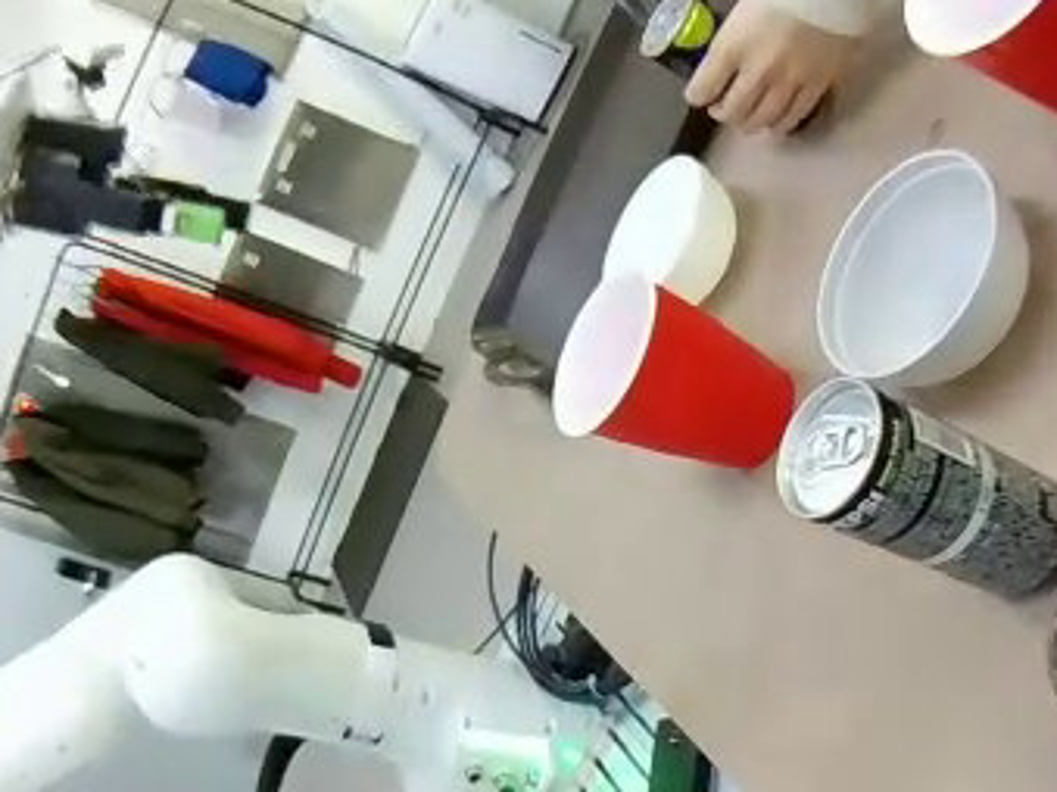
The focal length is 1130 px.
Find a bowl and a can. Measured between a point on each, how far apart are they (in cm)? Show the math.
Bowl: pixel (927, 266), depth: about 52.9 cm
Can: pixel (871, 469), depth: about 36.7 cm
Gap in the image plane: about 12.8 cm
Depth gap = 52.9 - 36.7 = 16.2 cm
Distance = sqrt(gap in the image plane^2 + depth gap^2) = sqrt(12.8^2 + 16.2^2) = 20.6 cm
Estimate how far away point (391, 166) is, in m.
4.288
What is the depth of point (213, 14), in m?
3.910
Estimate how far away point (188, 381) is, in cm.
415.9
